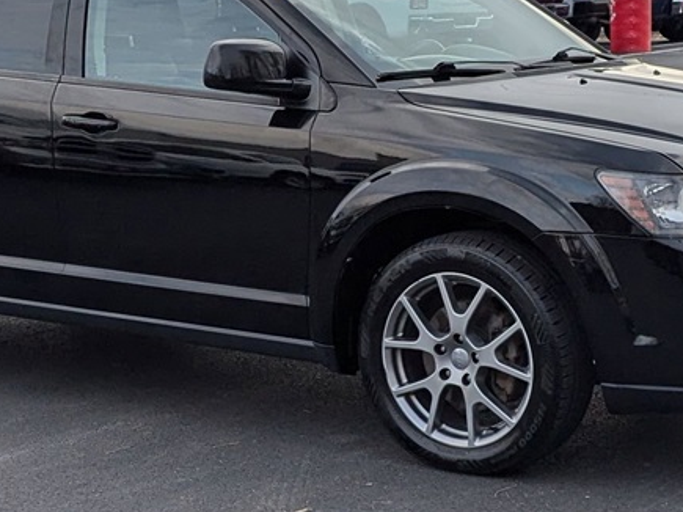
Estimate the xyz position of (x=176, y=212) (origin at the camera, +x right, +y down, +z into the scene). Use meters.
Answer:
(-0.58, -0.15, 5.85)

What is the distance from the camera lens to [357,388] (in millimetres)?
6420

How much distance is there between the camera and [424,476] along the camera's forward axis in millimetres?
5315

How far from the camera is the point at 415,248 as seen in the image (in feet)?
17.5

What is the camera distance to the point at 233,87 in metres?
5.49

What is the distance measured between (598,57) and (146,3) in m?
1.75

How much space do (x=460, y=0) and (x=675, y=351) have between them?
2.02 meters

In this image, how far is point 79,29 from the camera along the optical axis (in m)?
6.19

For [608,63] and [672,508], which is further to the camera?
[608,63]

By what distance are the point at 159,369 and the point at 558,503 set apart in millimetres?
2288

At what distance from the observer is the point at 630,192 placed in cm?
498

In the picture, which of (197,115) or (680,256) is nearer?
(680,256)

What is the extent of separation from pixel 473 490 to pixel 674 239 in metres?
0.99

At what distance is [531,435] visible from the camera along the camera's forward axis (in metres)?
5.12

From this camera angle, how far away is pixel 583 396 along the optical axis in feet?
16.8

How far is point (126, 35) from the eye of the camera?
6097mm

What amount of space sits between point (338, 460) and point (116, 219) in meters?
1.24

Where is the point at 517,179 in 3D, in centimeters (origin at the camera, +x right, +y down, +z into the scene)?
(54, -23, 513)

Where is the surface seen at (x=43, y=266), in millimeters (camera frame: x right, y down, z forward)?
(-1112, 38, 6239)

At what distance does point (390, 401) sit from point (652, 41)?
2964cm
